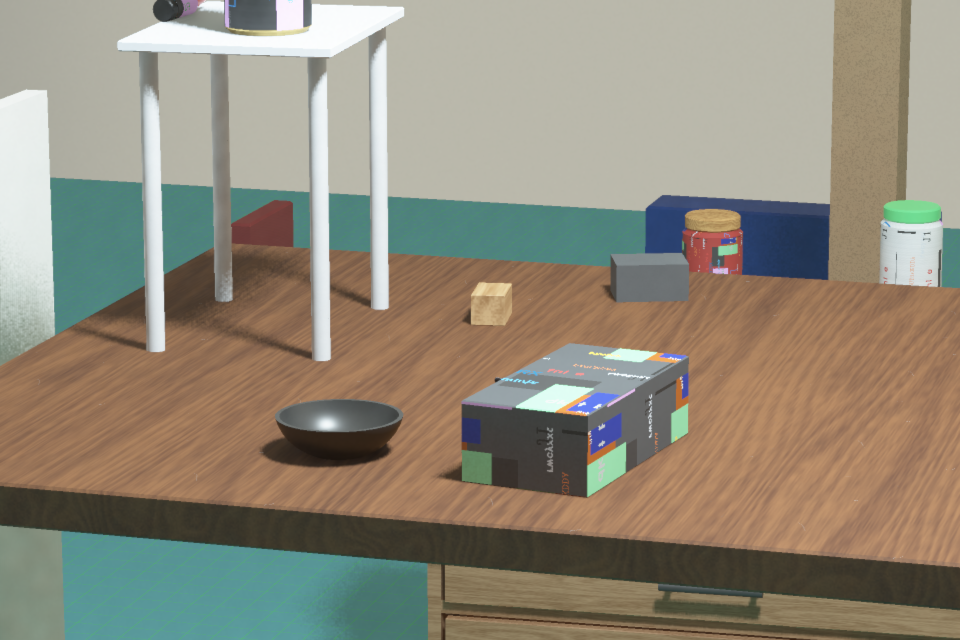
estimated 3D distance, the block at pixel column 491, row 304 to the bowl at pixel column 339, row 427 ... 1 ft.
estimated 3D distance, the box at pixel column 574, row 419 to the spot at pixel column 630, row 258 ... 2 ft.
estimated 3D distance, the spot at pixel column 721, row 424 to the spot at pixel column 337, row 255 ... 2 ft.
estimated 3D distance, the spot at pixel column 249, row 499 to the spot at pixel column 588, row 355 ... 1 ft.
